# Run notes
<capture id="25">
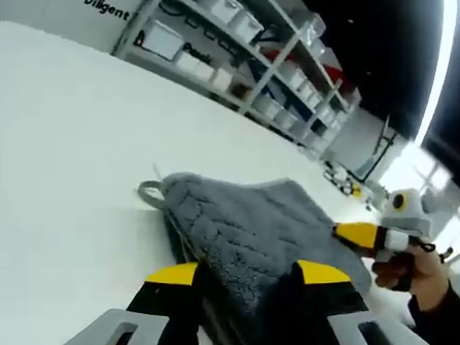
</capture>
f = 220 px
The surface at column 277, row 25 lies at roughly 2.2m from the camera.
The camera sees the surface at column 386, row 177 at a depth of 4.5m.
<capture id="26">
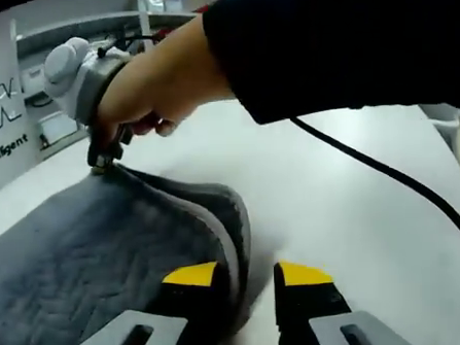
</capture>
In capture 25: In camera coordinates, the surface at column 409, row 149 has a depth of 4.2m.
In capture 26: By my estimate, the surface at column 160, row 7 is 2.0m from the camera.
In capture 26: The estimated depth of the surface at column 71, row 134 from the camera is 1.8m.
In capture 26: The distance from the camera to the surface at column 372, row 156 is 0.2m.
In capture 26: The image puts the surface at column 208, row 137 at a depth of 0.4m.
